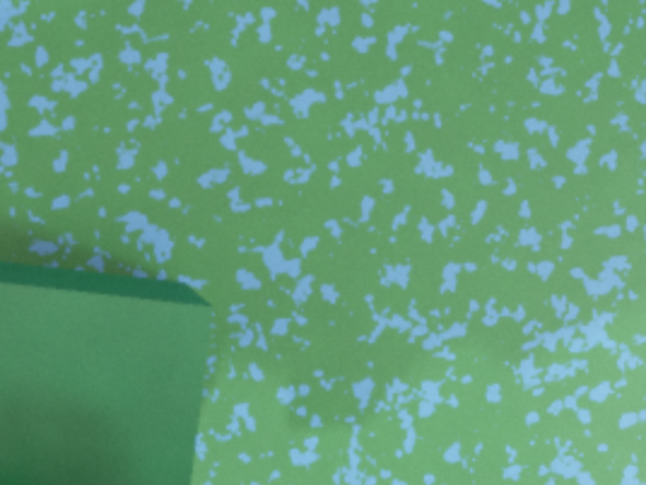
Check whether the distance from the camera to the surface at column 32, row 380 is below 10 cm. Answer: No
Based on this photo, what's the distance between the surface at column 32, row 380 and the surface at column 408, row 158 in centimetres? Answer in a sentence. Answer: I get 5.7 cm.
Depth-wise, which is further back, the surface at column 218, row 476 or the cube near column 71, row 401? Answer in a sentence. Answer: The surface at column 218, row 476 lies farther out.
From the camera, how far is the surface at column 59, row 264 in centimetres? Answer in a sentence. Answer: Its depth is about 17.2 cm.
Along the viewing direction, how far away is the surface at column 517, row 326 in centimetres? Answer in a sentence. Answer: I'd say 18.4 cm.
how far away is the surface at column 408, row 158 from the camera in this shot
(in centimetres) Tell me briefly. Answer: Depth: 17.9 cm.
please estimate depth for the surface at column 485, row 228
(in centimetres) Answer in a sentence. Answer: Its depth is about 18.2 cm.
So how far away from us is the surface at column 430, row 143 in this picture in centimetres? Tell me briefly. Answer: 18.0 cm from the camera.
